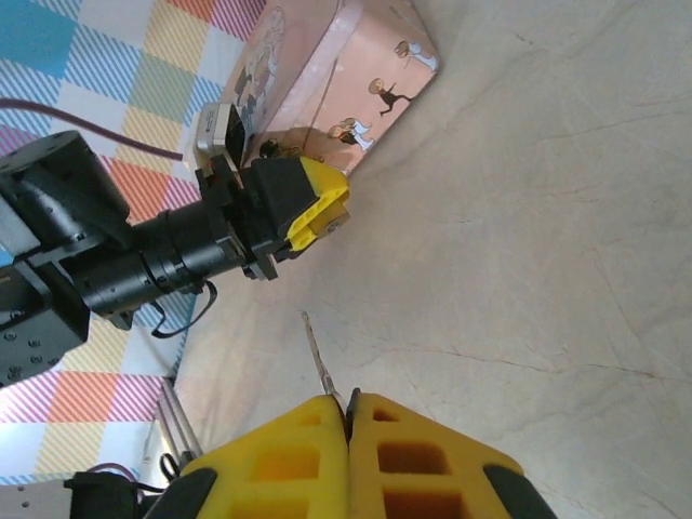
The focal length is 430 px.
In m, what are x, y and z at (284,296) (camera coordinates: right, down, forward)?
(-0.058, 0.037, 0.441)

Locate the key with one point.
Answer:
(319, 364)

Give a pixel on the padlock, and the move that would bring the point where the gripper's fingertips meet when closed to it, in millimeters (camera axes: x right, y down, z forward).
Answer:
(340, 223), offset (-2, -65, 240)

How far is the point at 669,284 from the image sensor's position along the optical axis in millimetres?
168

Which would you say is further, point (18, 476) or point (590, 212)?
point (18, 476)

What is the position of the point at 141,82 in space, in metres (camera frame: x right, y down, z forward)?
(-0.320, -0.285, 0.674)

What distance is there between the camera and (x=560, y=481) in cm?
18.6

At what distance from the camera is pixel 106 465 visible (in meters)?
0.746

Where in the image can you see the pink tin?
[336, 76]

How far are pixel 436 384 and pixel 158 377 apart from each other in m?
0.656

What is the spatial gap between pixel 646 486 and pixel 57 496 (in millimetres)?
474

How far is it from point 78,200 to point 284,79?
6.36 inches

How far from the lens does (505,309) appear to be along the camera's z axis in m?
0.226

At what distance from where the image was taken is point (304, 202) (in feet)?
0.942

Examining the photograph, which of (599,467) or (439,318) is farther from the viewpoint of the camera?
(439,318)

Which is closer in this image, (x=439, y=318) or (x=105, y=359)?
(x=439, y=318)

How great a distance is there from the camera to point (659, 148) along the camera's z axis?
0.593 feet

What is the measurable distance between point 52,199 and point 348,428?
23.5cm

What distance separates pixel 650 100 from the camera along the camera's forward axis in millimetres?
188

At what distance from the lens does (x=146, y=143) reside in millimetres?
693
